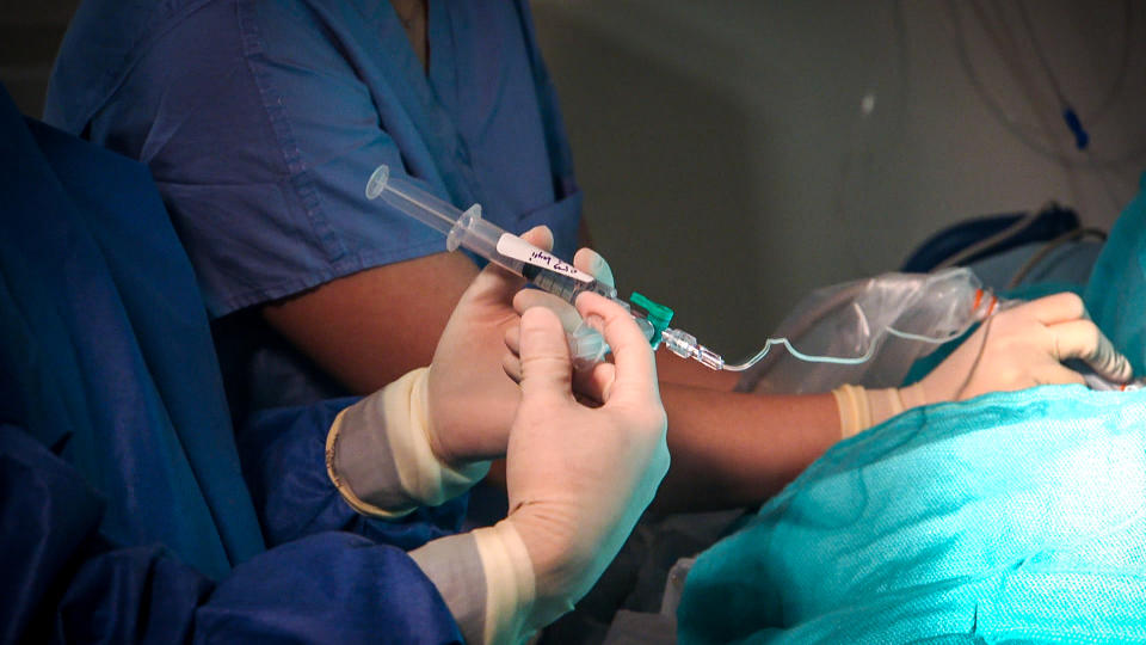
Input: Need depth of the syringe barrel at [522, 258] from the camera.
[A] 77 cm [B] 143 cm [C] 267 cm
Output: [A]
Input: Guess how far the white label tape on syringe is from the lens.
[A] 42 cm [B] 77 cm [C] 138 cm [D] 250 cm
Output: [B]
Input: How far is it from the syringe barrel at [522, 258] over to the gown cuff at [393, 453]?
[A] 26 cm [B] 16 cm
Output: [B]
Input: please estimate depth for the gown cuff at [393, 453]
[A] 83 cm [B] 52 cm
Output: [A]
Input: what depth is the surgical glove at [579, 456] at
[A] 50 cm [B] 71 cm
Output: [B]
Input: What's the length of the vector from the surgical glove at [579, 456] to pixel [367, 333]?
[A] 7 cm [B] 12 cm [C] 23 cm
Output: [C]
Input: Does pixel [530, 255] appear closer to the camera than pixel [367, 333] in this picture?
[A] Yes [B] No
Output: [A]
Input: I want to know how far pixel [380, 357] is from the camera.
[A] 89 cm [B] 34 cm [C] 146 cm [D] 55 cm
Output: [A]
